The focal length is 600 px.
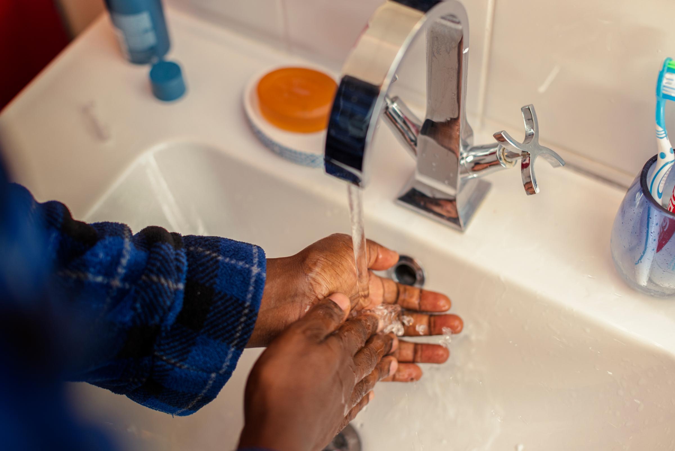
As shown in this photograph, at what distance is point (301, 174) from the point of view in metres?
0.65

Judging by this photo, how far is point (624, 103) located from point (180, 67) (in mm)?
482

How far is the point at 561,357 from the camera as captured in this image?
1.83 ft

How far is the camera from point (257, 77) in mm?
702

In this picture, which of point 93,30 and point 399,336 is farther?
point 93,30

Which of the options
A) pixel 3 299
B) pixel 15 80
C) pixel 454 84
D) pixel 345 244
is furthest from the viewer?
pixel 15 80

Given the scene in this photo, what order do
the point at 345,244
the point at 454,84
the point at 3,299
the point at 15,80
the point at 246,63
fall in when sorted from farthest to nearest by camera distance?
the point at 15,80
the point at 246,63
the point at 345,244
the point at 454,84
the point at 3,299

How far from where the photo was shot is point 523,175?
48cm

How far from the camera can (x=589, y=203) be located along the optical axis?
1.96 ft

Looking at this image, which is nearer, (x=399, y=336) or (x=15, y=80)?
(x=399, y=336)

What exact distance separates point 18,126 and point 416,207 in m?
0.46

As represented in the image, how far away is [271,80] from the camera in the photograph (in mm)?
687

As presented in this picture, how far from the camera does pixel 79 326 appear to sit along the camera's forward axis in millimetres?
450

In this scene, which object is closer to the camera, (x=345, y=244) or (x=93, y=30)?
(x=345, y=244)

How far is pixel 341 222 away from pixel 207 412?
0.24 metres

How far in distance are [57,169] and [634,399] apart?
624 millimetres

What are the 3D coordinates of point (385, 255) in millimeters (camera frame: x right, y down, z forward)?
(47, 29, 585)

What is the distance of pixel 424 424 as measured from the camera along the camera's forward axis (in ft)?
1.97

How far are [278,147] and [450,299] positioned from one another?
9.6 inches

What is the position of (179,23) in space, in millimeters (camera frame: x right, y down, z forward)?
(-209, -266, 792)

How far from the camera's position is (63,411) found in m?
0.40

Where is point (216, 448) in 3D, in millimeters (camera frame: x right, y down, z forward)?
(-121, 222, 600)

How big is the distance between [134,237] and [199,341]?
0.10 meters
